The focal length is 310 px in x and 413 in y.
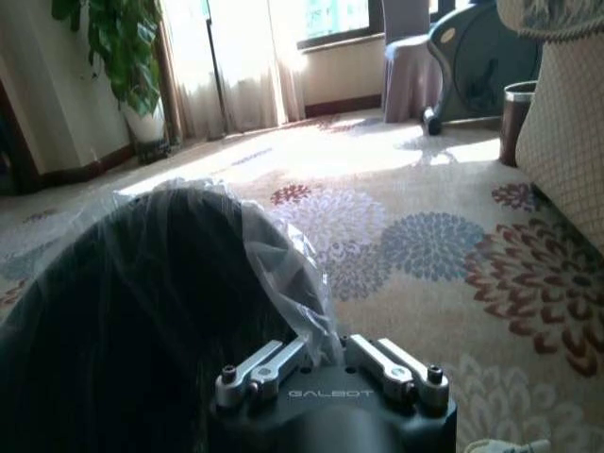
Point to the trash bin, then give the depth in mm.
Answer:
(124,312), 196 mm

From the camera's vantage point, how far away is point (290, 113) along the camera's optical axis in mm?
3023

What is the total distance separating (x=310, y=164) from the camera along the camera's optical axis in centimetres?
194.5

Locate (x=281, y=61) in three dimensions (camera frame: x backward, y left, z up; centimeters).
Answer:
(-290.6, 22.2, 121.9)

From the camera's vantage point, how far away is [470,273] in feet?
3.03

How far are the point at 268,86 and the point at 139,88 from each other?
1.11 meters

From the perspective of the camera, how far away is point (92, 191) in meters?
2.27

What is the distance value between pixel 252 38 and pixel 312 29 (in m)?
0.59

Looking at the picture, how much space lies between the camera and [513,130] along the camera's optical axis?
1400mm

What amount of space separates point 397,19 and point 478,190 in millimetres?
1779

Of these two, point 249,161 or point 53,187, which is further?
point 53,187

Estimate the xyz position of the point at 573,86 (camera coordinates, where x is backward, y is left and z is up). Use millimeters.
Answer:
(-926, -810, 334)

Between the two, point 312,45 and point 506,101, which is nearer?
point 506,101

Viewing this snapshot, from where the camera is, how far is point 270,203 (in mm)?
1562

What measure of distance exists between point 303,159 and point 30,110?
2.19 metres

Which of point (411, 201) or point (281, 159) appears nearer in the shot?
point (411, 201)

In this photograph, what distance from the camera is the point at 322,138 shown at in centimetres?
238.4

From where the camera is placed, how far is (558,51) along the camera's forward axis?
1013mm
